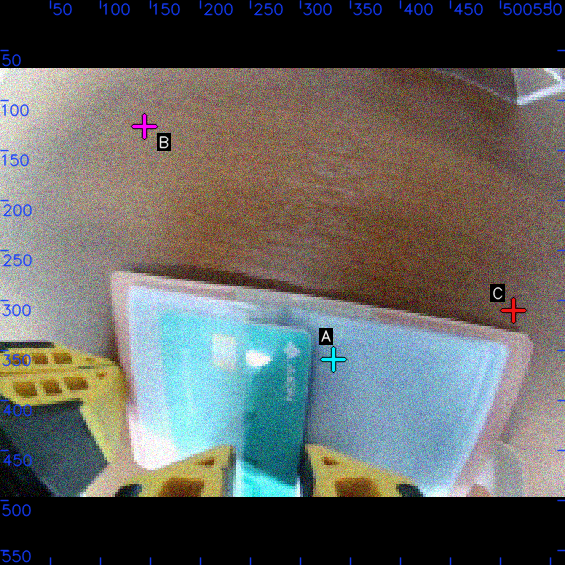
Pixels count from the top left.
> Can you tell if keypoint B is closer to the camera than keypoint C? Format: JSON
{"value": false}
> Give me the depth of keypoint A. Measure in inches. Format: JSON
{"value_in": 3.5}
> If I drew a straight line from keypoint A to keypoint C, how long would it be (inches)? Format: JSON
{"value_in": 2.5}
